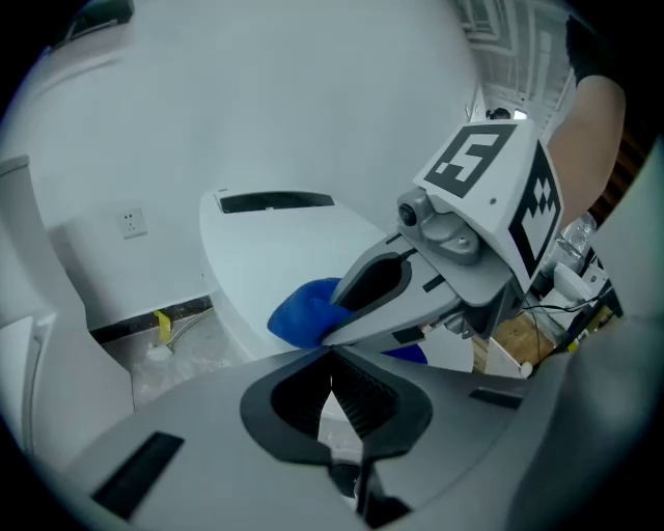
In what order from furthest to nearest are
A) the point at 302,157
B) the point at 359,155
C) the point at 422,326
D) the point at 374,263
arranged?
the point at 359,155 → the point at 302,157 → the point at 374,263 → the point at 422,326

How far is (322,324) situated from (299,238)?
7.09 inches

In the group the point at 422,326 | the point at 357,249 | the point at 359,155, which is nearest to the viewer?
the point at 422,326

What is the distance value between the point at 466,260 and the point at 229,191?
413 mm

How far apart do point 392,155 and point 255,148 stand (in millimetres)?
645

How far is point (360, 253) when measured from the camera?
0.298 metres

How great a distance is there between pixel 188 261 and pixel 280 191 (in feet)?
1.453

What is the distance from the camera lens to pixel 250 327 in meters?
0.139

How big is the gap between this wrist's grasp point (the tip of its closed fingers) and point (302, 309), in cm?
4.2

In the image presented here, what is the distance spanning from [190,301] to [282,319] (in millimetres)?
694

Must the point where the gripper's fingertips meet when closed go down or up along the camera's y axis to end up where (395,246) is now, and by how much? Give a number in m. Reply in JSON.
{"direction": "up", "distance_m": 0.072}

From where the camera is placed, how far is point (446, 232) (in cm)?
9.5

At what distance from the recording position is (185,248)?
1.392ft

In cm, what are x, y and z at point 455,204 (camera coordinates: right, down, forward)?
(7.9, -4.0, 8.1)

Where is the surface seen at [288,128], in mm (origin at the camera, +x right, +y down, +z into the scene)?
(-140, -465, 414)

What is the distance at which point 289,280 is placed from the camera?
0.644 feet

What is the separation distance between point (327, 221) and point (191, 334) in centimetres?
71.3

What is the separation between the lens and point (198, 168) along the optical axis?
33.0 centimetres

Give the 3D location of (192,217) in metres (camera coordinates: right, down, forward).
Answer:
(-0.439, -0.158, 0.391)

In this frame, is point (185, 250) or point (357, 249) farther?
point (185, 250)

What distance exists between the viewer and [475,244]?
0.078 metres

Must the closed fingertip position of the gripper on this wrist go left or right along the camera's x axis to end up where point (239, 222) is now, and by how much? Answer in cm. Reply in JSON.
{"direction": "left", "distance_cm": 16.9}

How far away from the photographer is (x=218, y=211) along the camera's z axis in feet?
0.829

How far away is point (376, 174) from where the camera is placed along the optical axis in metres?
0.752

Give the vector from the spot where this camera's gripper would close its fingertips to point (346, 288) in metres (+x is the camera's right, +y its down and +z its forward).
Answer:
(0.006, -0.033, 0.034)

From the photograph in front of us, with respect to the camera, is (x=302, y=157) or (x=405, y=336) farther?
(x=302, y=157)
